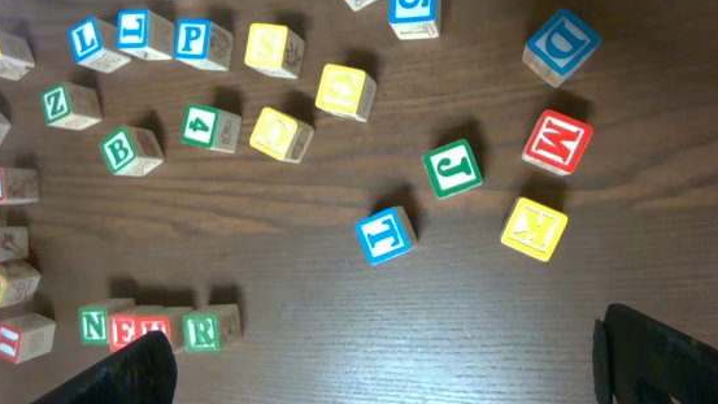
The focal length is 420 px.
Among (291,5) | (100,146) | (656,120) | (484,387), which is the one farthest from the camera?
(100,146)

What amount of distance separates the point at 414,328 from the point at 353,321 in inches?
1.81

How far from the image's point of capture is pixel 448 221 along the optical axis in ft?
0.958

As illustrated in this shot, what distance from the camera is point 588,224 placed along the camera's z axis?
0.264 m

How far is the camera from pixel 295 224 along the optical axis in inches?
12.90

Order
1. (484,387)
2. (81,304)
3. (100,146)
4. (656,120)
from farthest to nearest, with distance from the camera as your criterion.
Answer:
(81,304)
(100,146)
(484,387)
(656,120)

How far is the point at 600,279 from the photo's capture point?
26.3 centimetres

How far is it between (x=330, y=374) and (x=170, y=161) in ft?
0.720

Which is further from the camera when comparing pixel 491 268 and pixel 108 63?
pixel 108 63

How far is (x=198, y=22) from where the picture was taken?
1.036ft

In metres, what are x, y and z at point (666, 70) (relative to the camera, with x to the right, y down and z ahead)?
(0.189, -0.081, 0.250)

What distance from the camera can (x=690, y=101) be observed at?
0.808 feet

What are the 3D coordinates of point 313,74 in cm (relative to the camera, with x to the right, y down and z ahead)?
(-3.4, -9.7, 32.1)

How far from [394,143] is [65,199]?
0.316 metres

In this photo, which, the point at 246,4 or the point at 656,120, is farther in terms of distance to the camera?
the point at 246,4

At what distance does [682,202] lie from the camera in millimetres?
248

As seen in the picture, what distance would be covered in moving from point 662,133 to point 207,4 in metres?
0.349

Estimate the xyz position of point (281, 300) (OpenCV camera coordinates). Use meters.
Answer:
(-0.061, 0.077, 0.332)

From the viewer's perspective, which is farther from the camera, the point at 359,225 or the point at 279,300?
the point at 279,300

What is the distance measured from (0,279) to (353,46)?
0.372 meters

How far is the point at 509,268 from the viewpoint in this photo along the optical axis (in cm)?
28.0

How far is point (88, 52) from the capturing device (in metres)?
0.349

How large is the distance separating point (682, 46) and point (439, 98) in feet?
0.490
